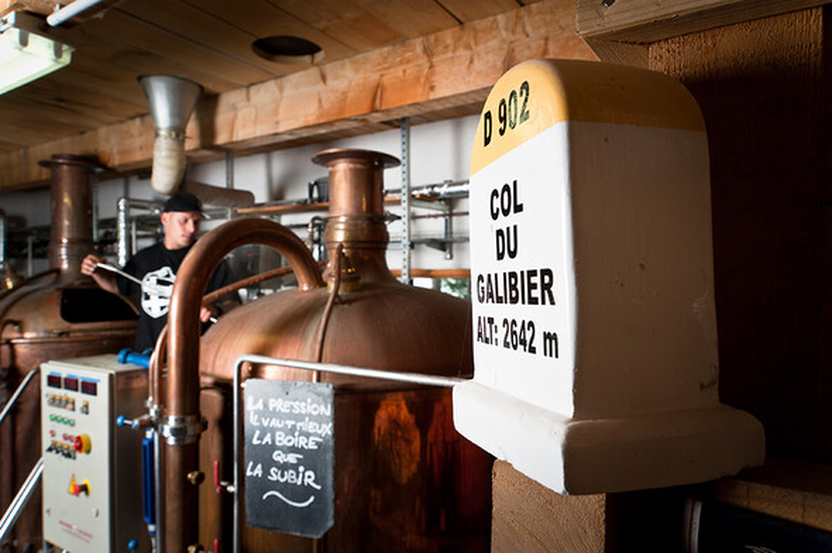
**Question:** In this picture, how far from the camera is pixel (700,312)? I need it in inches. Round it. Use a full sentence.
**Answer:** From where the picture was taken, pixel (700,312) is about 41 in away.

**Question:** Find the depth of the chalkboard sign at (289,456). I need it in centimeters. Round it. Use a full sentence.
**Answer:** Seen from the camera, the chalkboard sign at (289,456) lies at a depth of 203 cm.

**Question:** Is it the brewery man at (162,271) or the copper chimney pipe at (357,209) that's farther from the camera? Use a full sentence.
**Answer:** As for the brewery man at (162,271) and the copper chimney pipe at (357,209), the farther away is the brewery man.

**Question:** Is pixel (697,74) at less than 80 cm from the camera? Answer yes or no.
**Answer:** No.

